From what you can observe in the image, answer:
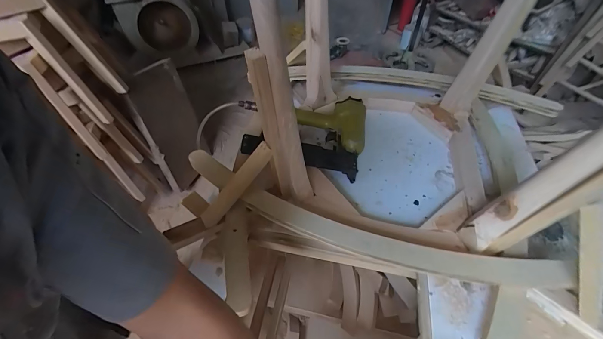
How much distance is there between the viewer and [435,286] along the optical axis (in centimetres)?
54.5

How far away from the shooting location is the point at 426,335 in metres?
0.498

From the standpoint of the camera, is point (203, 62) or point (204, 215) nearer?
point (204, 215)

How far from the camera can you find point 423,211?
0.661m

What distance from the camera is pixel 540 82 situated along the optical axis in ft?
6.079

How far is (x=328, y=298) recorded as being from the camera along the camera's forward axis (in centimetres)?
94.0

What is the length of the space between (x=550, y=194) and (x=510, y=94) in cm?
54.2

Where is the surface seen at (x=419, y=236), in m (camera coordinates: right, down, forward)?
(0.238, 0.135, 0.579)

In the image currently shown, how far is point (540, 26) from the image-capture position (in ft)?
6.024

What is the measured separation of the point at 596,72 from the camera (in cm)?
175.0

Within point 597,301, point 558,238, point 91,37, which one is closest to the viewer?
point 597,301

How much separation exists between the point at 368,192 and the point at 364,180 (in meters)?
0.037

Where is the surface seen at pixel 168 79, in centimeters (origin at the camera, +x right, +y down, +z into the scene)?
(-67.6, -45.9, 146.4)

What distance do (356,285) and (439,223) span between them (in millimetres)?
431

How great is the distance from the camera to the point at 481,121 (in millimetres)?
784

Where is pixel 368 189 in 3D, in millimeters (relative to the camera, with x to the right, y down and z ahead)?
(161, 49, 692)

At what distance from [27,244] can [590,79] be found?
262.8 centimetres

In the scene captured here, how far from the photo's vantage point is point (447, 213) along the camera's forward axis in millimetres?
592

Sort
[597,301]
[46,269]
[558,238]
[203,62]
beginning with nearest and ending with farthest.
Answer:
1. [46,269]
2. [597,301]
3. [558,238]
4. [203,62]

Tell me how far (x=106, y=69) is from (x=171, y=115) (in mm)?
480

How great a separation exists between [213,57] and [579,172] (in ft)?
7.925

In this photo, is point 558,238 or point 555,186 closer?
point 555,186

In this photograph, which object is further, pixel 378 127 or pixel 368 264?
pixel 378 127
